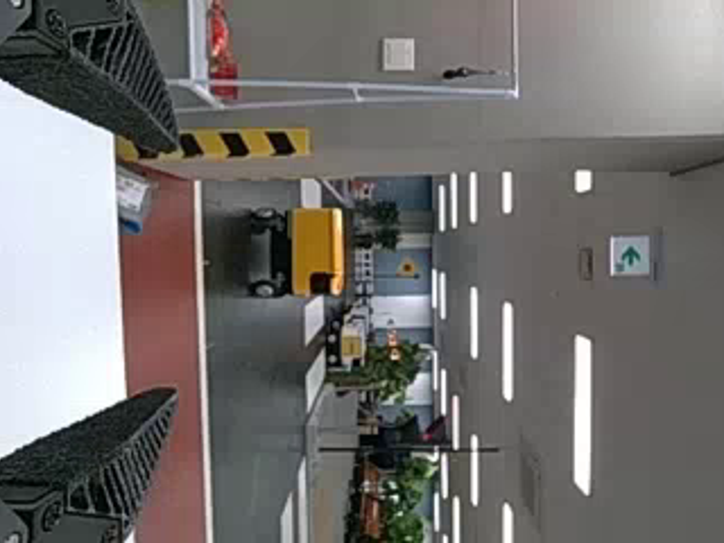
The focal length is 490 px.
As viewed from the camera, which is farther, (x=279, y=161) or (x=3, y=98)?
(x=279, y=161)

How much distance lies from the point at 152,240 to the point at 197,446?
1.29m

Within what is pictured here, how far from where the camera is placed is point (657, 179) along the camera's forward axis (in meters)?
2.81

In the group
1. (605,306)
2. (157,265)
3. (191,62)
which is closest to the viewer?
(191,62)

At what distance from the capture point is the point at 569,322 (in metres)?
4.21

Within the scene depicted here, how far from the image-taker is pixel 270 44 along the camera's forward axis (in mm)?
1949

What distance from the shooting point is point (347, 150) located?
6.577 ft

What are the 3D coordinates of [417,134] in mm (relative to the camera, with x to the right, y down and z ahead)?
(218, -538, 1917)

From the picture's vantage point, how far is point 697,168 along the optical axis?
2432mm

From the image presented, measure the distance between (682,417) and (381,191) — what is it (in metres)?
8.51

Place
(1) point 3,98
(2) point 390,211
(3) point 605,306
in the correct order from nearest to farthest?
(1) point 3,98 → (3) point 605,306 → (2) point 390,211

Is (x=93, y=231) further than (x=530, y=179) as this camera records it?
No

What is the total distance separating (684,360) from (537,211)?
2750 mm

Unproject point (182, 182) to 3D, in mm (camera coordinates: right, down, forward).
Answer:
(-993, -495, 2716)

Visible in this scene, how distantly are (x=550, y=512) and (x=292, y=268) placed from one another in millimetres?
3424

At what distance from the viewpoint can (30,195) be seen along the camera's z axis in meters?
0.42

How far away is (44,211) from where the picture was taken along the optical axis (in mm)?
440

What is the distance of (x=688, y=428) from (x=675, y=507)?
19.48 inches

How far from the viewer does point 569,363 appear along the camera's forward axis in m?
4.22

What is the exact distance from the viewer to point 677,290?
2624mm

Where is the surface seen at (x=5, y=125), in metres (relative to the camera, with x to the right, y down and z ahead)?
(-0.290, -0.119, 0.399)

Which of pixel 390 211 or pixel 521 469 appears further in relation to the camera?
pixel 390 211

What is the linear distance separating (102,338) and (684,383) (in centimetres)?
291.4
